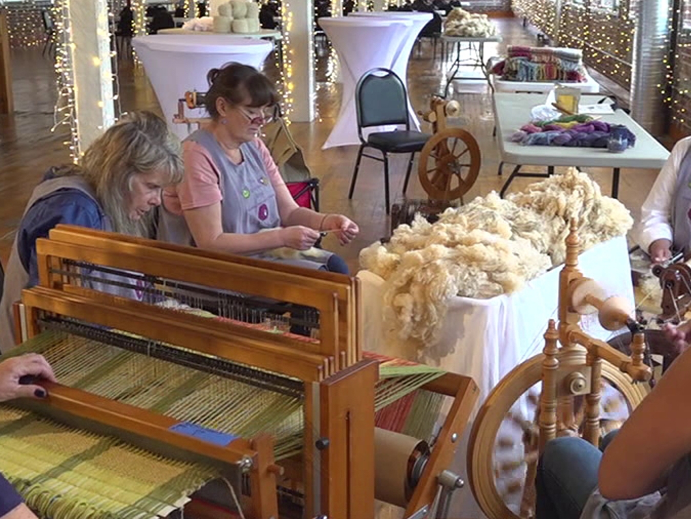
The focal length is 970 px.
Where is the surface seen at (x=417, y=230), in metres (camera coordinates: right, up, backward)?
(0.20, 0.08, -2.62)

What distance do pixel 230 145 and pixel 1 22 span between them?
26.7ft

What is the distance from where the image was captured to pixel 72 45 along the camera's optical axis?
19.1 feet

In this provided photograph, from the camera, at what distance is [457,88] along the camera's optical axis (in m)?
12.6

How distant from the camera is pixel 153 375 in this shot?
1.66m

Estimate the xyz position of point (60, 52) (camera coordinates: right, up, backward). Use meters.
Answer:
(-1.71, 1.24, -5.90)

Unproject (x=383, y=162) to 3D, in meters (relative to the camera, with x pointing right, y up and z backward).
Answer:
(0.26, 0.66, -6.59)

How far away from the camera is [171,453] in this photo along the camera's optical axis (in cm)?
140

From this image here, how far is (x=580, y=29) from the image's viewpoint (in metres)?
14.9

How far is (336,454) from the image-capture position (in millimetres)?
1374

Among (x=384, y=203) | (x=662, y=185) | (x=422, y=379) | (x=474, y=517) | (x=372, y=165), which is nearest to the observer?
(x=422, y=379)

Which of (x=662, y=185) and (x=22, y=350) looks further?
(x=662, y=185)

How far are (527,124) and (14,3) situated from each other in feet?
67.5

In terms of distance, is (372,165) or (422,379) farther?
(372,165)

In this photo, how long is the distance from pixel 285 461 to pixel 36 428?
1.33 feet

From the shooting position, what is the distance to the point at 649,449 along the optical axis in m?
1.28

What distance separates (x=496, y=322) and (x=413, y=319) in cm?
21

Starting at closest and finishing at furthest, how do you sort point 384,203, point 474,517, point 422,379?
point 422,379 < point 474,517 < point 384,203

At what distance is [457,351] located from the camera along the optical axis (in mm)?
2426

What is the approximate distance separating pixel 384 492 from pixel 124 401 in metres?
0.45

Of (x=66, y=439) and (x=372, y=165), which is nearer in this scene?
(x=66, y=439)

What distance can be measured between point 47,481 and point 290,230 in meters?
1.62

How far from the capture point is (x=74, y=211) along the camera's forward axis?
2.16 meters
